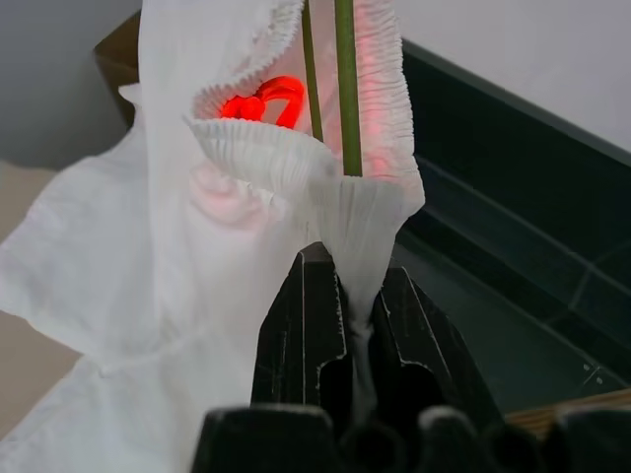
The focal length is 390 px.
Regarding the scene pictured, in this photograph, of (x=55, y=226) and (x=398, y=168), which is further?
(x=55, y=226)

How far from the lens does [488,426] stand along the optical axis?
55mm

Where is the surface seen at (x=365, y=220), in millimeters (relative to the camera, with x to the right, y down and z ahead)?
(10, -3, 69)

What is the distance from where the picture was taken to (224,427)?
0.158 feet

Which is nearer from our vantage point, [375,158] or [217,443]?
[217,443]

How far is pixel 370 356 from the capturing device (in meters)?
0.068

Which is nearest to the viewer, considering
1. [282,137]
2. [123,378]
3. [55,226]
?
[282,137]

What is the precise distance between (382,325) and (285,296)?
1.7 centimetres

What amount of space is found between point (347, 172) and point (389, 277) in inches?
1.03

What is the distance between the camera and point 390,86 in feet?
0.343

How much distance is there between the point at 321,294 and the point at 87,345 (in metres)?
0.271

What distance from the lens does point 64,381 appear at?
26.1cm

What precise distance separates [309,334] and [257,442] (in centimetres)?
1.9

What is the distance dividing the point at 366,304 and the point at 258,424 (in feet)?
0.096

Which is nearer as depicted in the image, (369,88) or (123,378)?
(369,88)

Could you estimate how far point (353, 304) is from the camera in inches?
2.76

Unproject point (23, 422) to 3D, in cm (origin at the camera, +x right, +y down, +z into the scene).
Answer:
(-18.6, 12.1, 24.8)

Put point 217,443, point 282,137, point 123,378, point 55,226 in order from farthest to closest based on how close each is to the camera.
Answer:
point 55,226 → point 123,378 → point 282,137 → point 217,443

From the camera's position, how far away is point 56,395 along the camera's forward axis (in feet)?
0.841

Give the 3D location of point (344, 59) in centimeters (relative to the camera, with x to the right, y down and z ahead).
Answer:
(0.7, -3.8, 8.3)

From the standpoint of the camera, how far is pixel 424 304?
0.068m

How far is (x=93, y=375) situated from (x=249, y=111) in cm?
21.0

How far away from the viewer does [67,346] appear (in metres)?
0.276
